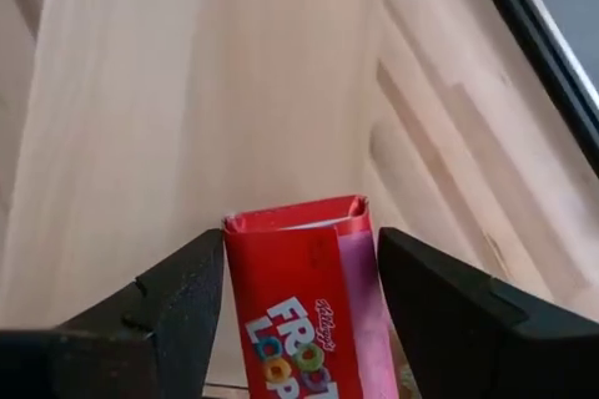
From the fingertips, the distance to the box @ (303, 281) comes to 1.2 cm.
